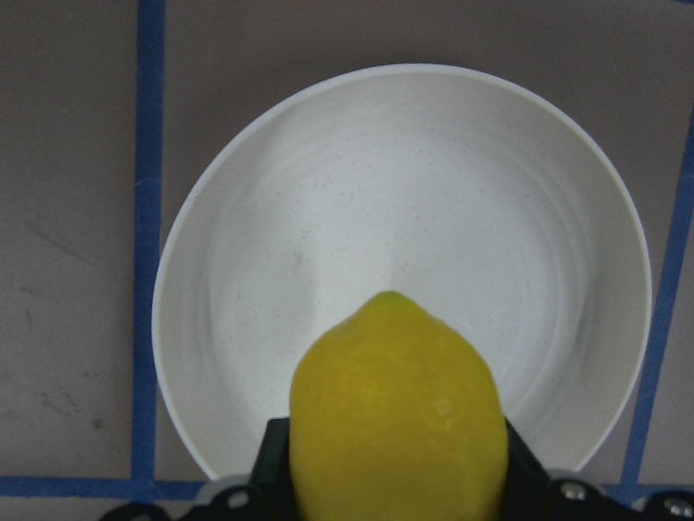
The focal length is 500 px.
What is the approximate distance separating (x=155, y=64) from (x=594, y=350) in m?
0.216

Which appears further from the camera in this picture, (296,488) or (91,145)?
(91,145)

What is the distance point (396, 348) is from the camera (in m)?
0.135

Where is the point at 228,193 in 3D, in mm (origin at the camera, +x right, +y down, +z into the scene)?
(-45, -25, 187)

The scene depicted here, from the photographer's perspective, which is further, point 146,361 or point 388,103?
point 146,361

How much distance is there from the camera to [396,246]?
0.696ft

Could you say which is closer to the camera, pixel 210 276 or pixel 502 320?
pixel 210 276

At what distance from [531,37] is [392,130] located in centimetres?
7.1

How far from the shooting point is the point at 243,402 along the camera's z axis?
0.691 ft

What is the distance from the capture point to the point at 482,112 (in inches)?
7.66

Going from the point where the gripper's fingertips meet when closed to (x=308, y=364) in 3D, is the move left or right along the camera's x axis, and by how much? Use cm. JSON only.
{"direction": "left", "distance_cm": 2.4}

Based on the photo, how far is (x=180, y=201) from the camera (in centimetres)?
20.0

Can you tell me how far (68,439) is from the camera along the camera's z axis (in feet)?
0.703

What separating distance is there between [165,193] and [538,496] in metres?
0.164

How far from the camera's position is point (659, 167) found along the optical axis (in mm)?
225

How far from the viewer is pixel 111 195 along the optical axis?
0.196 m

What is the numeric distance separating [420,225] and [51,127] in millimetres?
148

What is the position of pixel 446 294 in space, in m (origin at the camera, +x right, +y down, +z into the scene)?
(0.043, 0.014, 0.220)

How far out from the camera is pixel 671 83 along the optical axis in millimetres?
217

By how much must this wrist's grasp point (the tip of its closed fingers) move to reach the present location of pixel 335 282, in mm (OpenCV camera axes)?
(-18, -49, 51)

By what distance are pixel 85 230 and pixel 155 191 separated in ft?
0.104

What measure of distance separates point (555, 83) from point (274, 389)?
17.5 centimetres

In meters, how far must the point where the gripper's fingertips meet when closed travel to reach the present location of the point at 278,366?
0.069

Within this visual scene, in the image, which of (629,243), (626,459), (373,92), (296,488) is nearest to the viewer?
(296,488)

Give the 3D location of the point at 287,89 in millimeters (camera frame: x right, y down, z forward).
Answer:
(-24, -67, 197)

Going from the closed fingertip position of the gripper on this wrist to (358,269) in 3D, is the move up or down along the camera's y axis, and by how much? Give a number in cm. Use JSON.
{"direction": "up", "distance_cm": 5.5}

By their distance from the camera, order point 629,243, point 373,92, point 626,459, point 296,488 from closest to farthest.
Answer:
point 296,488 → point 373,92 → point 629,243 → point 626,459
